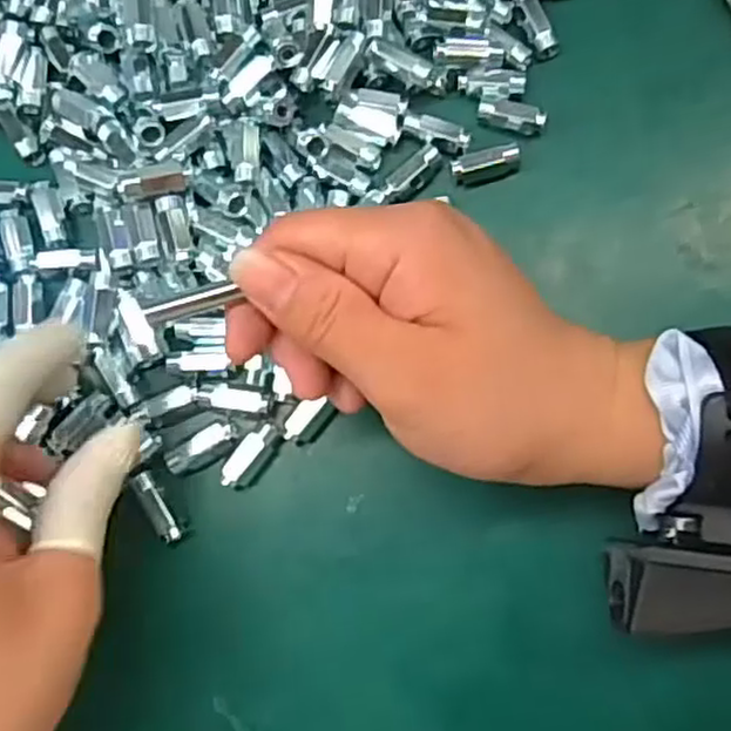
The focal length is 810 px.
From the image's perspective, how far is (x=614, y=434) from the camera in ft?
0.773

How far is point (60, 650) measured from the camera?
0.247 m

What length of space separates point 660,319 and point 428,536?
11.8 centimetres

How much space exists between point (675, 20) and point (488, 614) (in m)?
0.247

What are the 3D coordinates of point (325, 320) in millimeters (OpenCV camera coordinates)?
(-11, -14, 237)

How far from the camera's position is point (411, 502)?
307 mm

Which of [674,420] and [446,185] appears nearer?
[674,420]

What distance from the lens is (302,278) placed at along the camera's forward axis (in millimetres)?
239

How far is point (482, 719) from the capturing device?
292 mm

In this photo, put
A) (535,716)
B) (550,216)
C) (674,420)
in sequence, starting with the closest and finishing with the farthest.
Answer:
(674,420)
(535,716)
(550,216)

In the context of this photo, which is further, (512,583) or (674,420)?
(512,583)

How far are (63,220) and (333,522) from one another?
0.166 metres

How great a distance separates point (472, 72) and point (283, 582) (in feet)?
0.693

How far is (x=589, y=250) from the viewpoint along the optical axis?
31.0cm

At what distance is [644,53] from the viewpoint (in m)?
0.317

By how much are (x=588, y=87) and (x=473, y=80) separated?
49 mm

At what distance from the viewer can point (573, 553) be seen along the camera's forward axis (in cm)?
29.0

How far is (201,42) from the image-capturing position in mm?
324

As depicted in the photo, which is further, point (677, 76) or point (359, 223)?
point (677, 76)

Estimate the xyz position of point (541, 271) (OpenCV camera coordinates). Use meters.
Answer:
(0.070, -0.037, 0.313)

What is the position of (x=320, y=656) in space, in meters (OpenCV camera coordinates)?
(-0.015, 0.104, 0.304)

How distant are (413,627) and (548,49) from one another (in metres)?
0.230

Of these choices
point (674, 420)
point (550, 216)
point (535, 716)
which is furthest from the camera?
point (550, 216)
